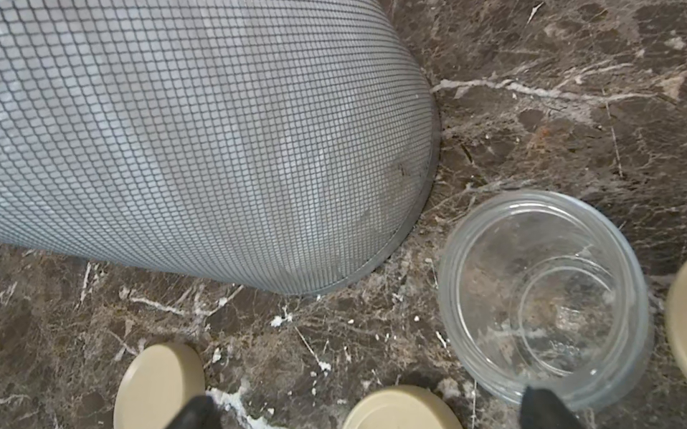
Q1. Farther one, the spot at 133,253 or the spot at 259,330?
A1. The spot at 259,330 is the farther one.

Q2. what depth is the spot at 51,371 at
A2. Somewhere near 53.5 centimetres.

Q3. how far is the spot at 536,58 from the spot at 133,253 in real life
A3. They're about 28.2 centimetres apart.

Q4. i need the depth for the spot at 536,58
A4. The depth is 32.8 centimetres.

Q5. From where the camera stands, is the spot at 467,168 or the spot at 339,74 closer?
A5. The spot at 339,74, it seems.

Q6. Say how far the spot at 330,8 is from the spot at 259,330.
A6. Straight line: 25.5 centimetres.

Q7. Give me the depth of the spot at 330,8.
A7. About 22.7 centimetres.

